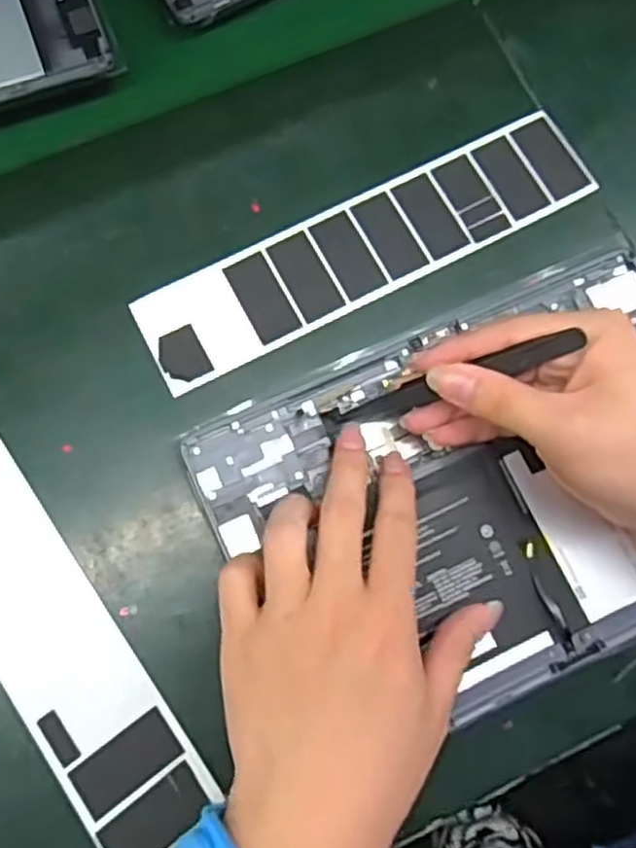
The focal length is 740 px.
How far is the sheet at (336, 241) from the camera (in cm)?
41.4
